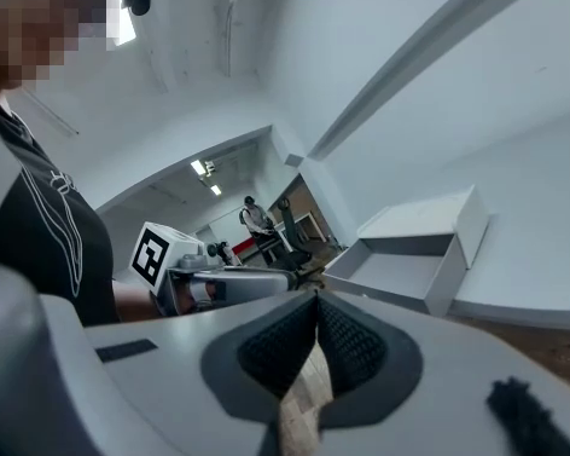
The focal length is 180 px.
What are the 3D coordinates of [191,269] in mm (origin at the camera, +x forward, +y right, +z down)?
(203, -106, 48)

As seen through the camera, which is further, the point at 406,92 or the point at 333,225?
the point at 333,225

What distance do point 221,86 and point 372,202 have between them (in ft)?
7.950

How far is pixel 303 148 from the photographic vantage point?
2116mm

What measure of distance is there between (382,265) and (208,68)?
298.5 cm

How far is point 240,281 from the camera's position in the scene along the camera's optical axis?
0.636ft

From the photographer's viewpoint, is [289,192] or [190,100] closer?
[190,100]

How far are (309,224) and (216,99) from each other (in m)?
2.738

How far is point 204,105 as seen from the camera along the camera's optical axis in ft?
6.417

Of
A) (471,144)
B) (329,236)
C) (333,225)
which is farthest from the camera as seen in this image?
(329,236)

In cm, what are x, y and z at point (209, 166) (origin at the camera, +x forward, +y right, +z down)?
(373.5, -165.6, -127.1)

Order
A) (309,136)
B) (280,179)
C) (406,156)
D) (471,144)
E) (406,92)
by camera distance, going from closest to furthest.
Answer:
1. (471,144)
2. (406,92)
3. (406,156)
4. (309,136)
5. (280,179)

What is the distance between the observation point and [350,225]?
2.238 meters

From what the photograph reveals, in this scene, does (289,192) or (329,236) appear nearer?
(329,236)

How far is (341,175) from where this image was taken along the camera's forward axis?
197.3 centimetres

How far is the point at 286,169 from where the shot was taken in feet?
10.317

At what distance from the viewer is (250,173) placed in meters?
5.450

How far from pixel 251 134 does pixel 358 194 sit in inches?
59.79

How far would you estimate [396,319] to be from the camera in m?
0.071

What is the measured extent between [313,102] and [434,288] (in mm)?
1809

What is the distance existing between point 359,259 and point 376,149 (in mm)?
1295

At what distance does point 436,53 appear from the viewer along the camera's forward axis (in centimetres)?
48.9

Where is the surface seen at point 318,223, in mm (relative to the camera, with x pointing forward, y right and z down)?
(3420, 623, -85)
